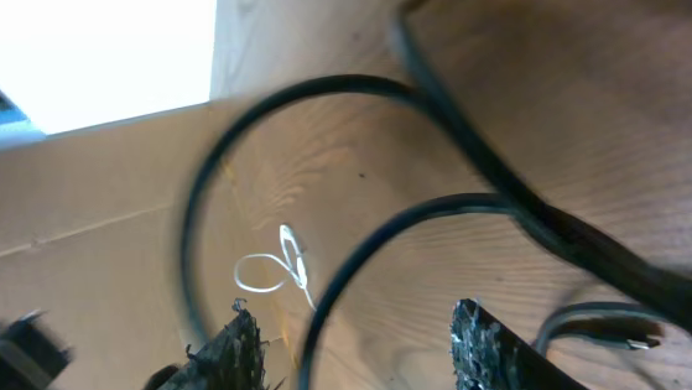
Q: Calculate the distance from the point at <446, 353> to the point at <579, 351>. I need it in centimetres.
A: 13.0 centimetres
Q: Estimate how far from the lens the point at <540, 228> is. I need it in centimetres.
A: 19.2 centimetres
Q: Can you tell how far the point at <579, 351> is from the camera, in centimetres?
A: 19.3 centimetres
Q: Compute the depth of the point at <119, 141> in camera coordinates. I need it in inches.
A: 36.2 inches
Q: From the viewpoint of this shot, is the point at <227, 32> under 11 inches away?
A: no
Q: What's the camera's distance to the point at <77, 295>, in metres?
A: 0.836 metres
